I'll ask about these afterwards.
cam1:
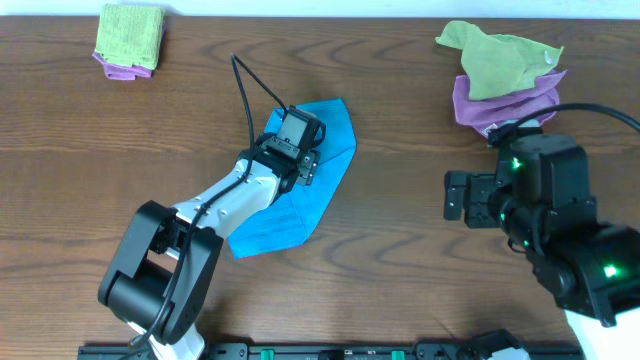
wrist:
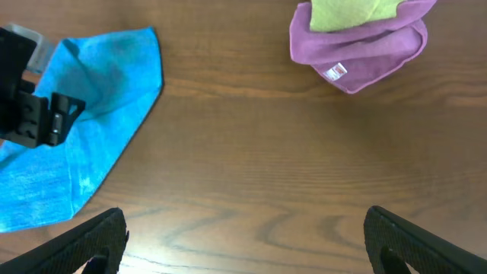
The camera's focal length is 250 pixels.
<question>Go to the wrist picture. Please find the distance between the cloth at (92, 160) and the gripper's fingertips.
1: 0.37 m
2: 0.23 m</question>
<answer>1: 0.37 m</answer>
